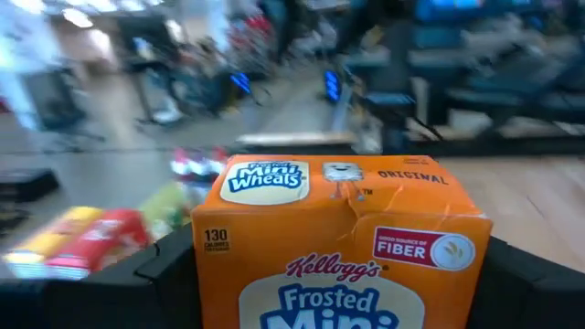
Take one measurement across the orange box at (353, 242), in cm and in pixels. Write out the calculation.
Physical size ≈ 6.9 cm
Edge pixels: (195, 242), (487, 242)
Apparent size = 487 - 195 = 292 px
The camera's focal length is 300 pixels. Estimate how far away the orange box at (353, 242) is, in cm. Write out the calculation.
Depth = focal length * physical size / apparent size = 300 * 6.9 / 292 = 7.1 cm
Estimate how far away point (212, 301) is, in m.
0.075
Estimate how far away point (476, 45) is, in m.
0.917
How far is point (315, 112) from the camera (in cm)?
402.8
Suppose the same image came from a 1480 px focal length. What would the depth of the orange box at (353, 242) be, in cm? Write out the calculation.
Depth = focal length * physical size / apparent size = 1480 * 6.9 / 292 = 35.0 cm
